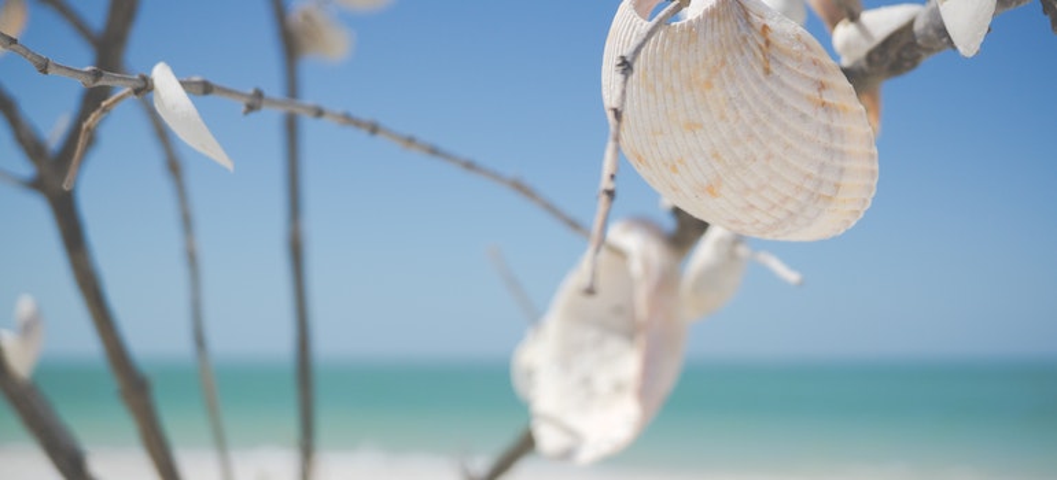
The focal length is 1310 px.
the thin twig at x=89, y=132 len (millimetres) = 28
